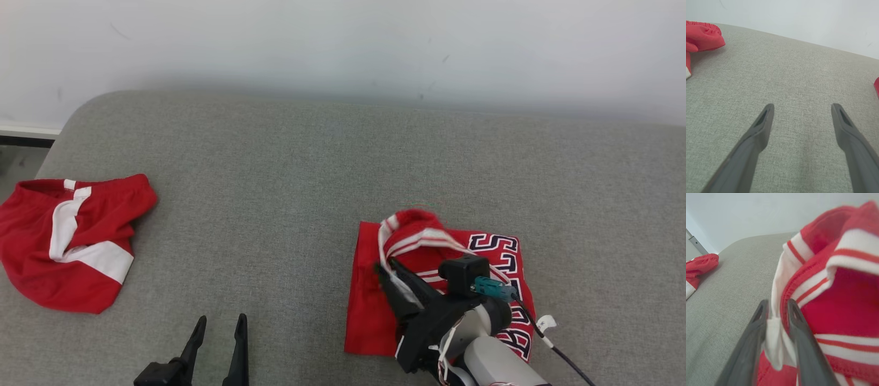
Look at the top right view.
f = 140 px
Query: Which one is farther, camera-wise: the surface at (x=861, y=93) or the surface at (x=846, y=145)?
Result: the surface at (x=861, y=93)
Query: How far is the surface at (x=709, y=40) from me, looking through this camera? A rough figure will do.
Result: 232mm
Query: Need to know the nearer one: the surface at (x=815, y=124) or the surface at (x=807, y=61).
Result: the surface at (x=815, y=124)
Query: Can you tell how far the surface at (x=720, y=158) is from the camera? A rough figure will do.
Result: 141mm
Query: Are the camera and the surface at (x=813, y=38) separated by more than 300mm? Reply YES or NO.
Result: YES
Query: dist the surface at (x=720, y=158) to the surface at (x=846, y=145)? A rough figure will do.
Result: 122mm
